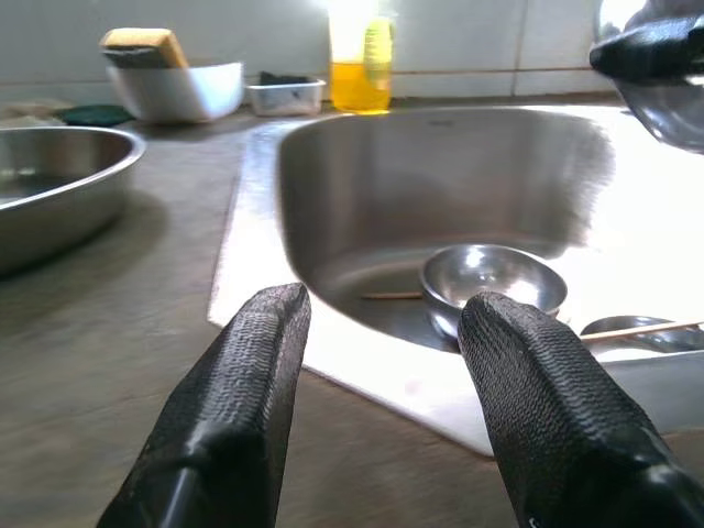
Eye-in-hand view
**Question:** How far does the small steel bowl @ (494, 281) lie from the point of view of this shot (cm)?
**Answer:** Approximately 48.3cm

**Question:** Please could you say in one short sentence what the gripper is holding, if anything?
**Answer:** The gripper does not appear to be holding anything, as its two black fingers are open.

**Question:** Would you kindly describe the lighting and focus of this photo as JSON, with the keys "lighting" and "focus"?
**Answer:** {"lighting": "bright, with glare on the right side of the sink", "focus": "slightly blurry"}

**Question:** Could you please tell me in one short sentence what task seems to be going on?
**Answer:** The gripper seems to be working at a kitchen sink, perhaps to wash or move the dishes.

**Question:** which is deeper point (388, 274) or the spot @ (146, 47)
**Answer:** Point (388, 274)

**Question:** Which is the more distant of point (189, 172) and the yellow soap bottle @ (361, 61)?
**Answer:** The yellow soap bottle @ (361, 61)

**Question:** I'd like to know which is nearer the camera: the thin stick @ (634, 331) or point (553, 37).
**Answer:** The thin stick @ (634, 331)

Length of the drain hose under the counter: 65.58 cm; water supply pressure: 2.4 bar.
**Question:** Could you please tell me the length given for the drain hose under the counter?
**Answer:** The drain hose's length is given as 65.58 cm.

